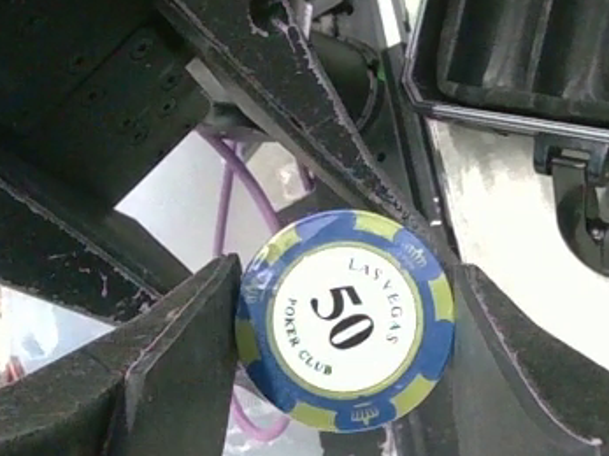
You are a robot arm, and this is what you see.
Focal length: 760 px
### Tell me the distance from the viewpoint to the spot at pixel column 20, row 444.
about 0.062 m

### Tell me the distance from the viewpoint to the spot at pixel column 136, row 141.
about 0.185 m

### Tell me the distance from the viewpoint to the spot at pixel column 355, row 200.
about 0.168 m

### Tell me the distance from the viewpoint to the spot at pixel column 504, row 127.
about 0.354 m

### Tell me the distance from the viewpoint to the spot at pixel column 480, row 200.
about 0.414 m

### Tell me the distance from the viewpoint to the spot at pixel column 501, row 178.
about 0.405 m

